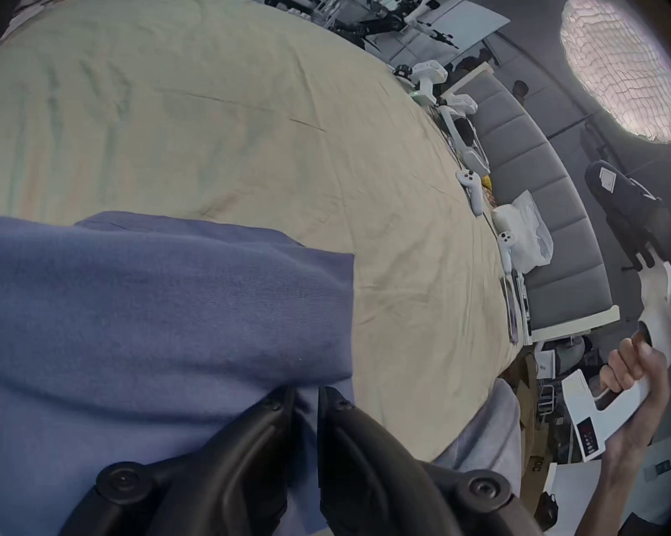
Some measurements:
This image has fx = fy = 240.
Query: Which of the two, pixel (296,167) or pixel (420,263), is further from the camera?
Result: pixel (420,263)
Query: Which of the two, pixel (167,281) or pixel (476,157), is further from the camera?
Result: pixel (476,157)
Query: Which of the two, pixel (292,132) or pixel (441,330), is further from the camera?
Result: pixel (441,330)
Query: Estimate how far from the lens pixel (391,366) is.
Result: 183 millimetres
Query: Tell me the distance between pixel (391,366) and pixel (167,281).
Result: 172 millimetres
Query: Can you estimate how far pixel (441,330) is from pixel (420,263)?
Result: 79 millimetres
